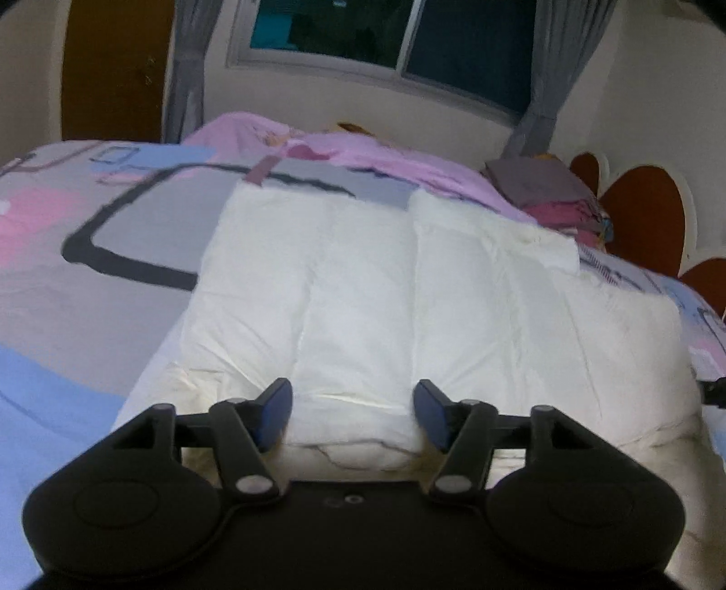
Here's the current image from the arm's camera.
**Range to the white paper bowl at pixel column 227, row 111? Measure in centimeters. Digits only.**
white paper bowl not found

**Please report the distance between the lens and pixel column 321, row 354. Measure in centimeters. Digits only.**
16.1

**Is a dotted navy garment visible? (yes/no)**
no

